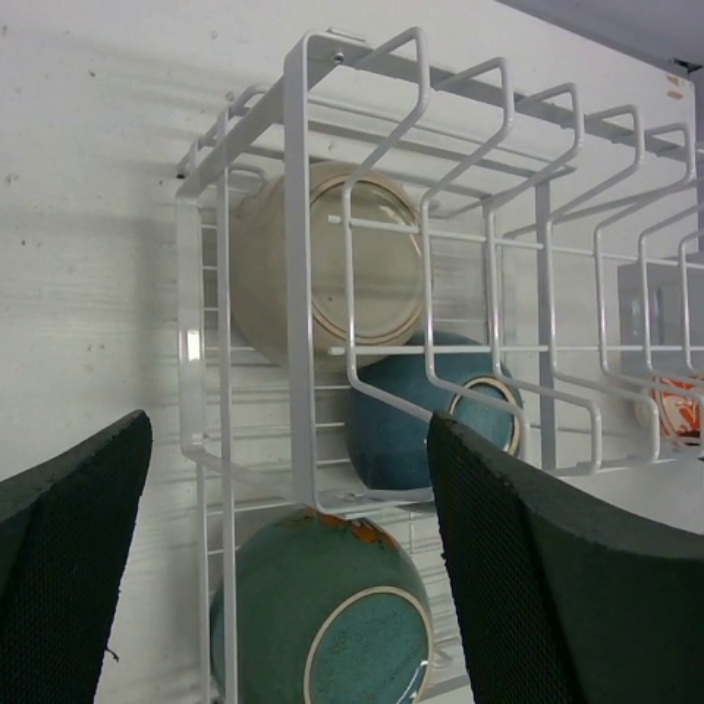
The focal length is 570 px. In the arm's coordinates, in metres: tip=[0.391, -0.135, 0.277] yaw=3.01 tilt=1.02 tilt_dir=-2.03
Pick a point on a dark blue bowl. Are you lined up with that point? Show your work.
Dark blue bowl: pixel (385, 436)
Spot straight below the gripper: (112, 427)
Gap right in the image ≈ 0.163 m
Gap up in the image ≈ -0.006 m
Image right, in the arm's axes = (cos(yaw), sin(yaw)) = (cos(3.01), sin(3.01)) = (-0.991, 0.131)
Image up, in the arm's axes = (-sin(yaw), cos(yaw)) = (-0.131, -0.991)
Move = gap right · image right + gap up · image up = 0.163 · (-0.991, 0.131) + (-0.006) · (-0.131, -0.991) = (-0.161, 0.027) m
Target = tip + move = (0.391, -0.135) + (-0.161, 0.027) = (0.230, -0.108) m
Distance to move = √((-0.161)² + 0.027²) = 0.163 m
Lined up (within 0.02 m)? 0.163 ≥ 0.02, so no
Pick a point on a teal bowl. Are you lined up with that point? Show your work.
Teal bowl: pixel (332, 607)
Spot straight below the gripper: (112, 427)
Gap right in the image ≈ 0.105 m
Gap up in the image ≈ -0.100 m
Image right, in the arm's axes = (cos(yaw), sin(yaw)) = (cos(3.01), sin(3.01)) = (-0.991, 0.131)
Image up, in the arm's axes = (-sin(yaw), cos(yaw)) = (-0.131, -0.991)
Move = gap right · image right + gap up · image up = 0.105 · (-0.991, 0.131) + (-0.100) · (-0.131, -0.991) = (-0.091, 0.113) m
Target = tip + move = (0.391, -0.135) + (-0.091, 0.113) = (0.300, -0.022) m
Distance to move = √((-0.091)² + 0.113²) = 0.145 m
Lined up (within 0.02 m)? 0.145 ≥ 0.02, so no
